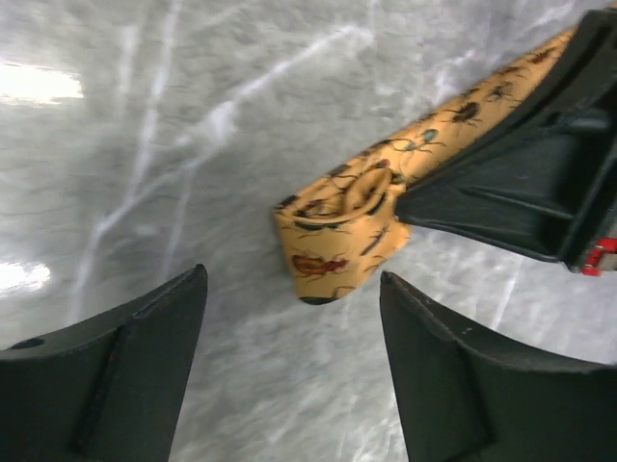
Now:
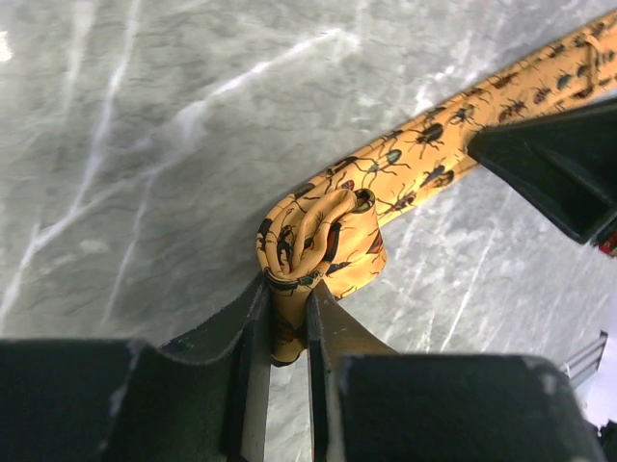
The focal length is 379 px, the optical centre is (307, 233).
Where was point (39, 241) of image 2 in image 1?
[104, 226]
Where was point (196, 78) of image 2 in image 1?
[224, 81]
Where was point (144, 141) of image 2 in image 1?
[183, 138]
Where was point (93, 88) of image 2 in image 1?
[140, 96]
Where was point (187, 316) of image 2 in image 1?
[229, 294]
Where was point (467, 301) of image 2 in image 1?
[513, 287]
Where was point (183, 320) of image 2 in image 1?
[226, 298]
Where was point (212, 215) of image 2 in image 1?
[246, 201]
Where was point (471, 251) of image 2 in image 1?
hidden
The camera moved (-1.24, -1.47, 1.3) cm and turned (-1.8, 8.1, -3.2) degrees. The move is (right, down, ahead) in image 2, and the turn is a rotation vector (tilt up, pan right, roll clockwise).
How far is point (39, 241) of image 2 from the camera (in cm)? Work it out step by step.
Match in image 1: (104, 226)
Lens distortion: small
Without the rotation = (104, 226) rotated by (1.8, -8.1, 3.2) degrees = (30, 199)
Disparity in y = 199 - 241 = -42 px
Pixels from centre = 199 - 233 = -34 px
Depth = (focal length * move down - pixels from centre * move ahead) / disparity = (379 * (-1.47) - (-34) * 1.3) / (-42) = (-557.13 - (-44.2)) / (-42) = -512.93 / (-42) = 12.2 cm
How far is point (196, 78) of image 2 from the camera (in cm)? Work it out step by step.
Match in image 1: (224, 81)
Lens distortion: small
Without the rotation = (224, 81) rotated by (1.8, -8.1, 3.2) degrees = (174, 54)
Disparity in y = 54 - 78 = -24 px
Pixels from centre = 54 - 233 = -179 px
Depth = (focal length * move down - pixels from centre * move ahead) / disparity = (379 * (-1.47) - (-179) * 1.3) / (-24) = (-557.13 - (-232.7)) / (-24) = -324.43 / (-24) = 13.5 cm
